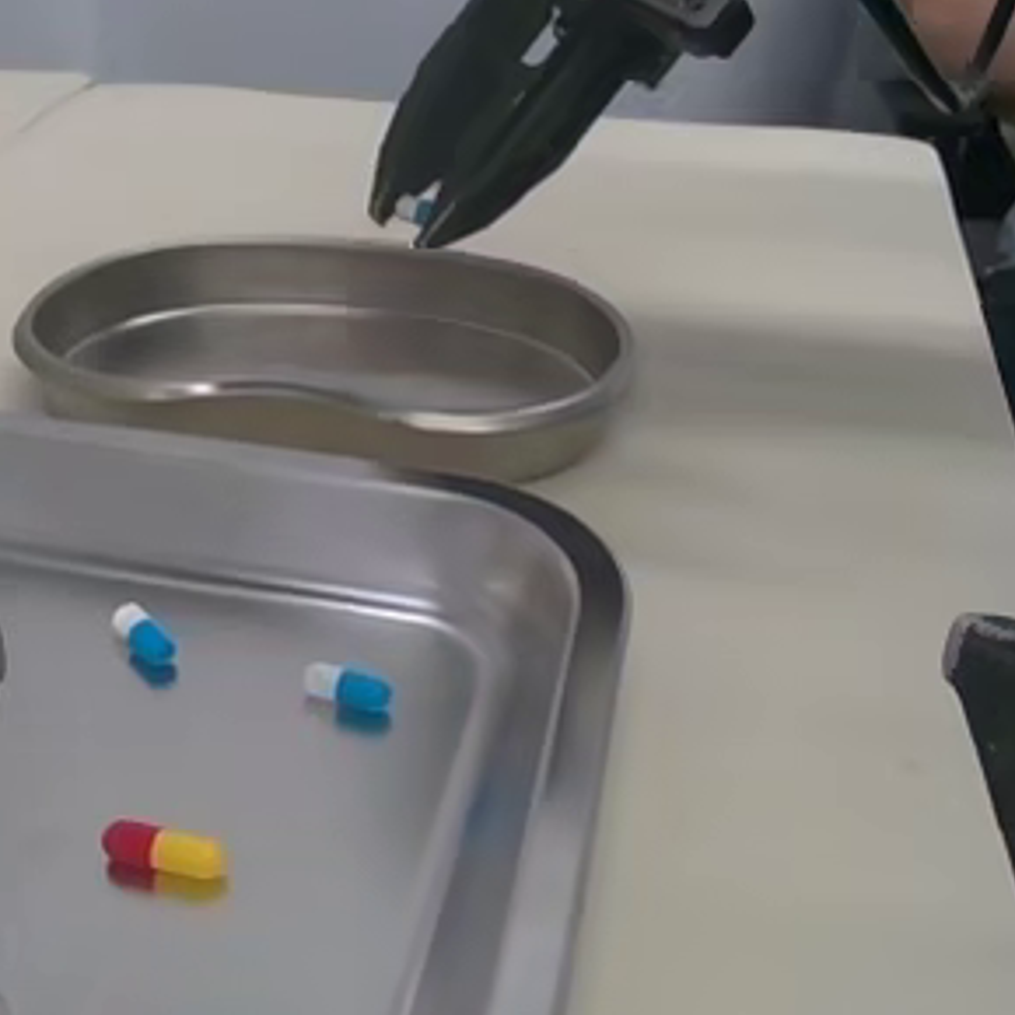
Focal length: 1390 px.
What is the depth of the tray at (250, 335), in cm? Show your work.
Real span ≈ 17.3 cm
Endpoints: (29, 306), (626, 386)
Span in the image = √((626 − 29)² + (386 − 306)²) = 602 px
Distance = focal length × real span ÷ span in the image = 1390 × 17.3 ÷ 602 = 39.9 cm
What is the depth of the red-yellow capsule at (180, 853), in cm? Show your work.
Real span ≈ 2.3 cm
Endpoints: (102, 838), (226, 862)
Span in the image = √((226 − 102)² + (862 − 838)²) = 126 px
Distance = focal length × real span ÷ span in the image = 1390 × 2.3 ÷ 126 = 25.4 cm
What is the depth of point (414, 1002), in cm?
21.7
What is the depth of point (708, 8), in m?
0.320
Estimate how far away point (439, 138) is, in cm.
36.2
